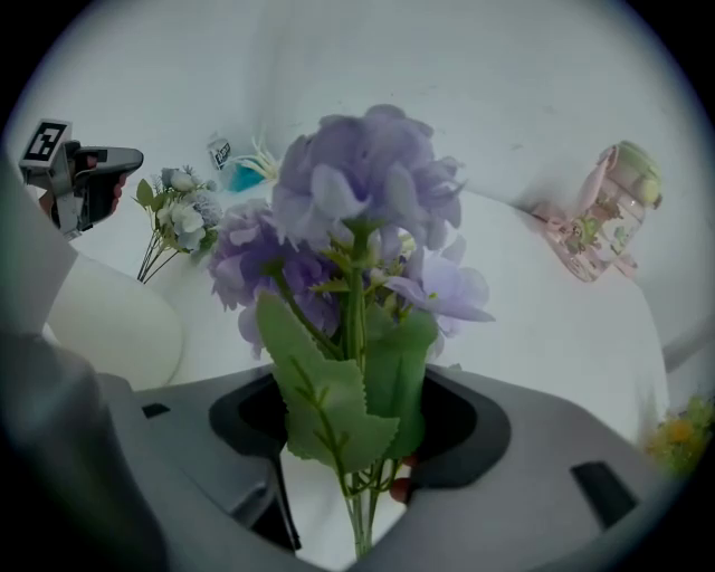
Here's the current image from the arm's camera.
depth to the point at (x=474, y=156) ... 22 centimetres
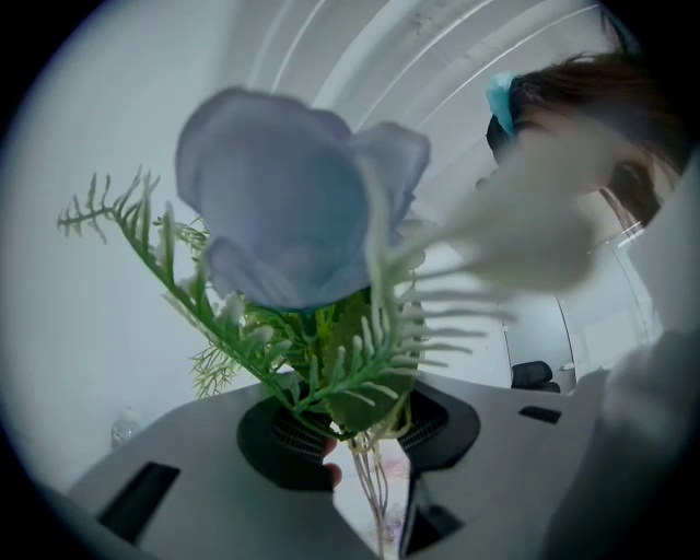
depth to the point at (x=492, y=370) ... 116 centimetres
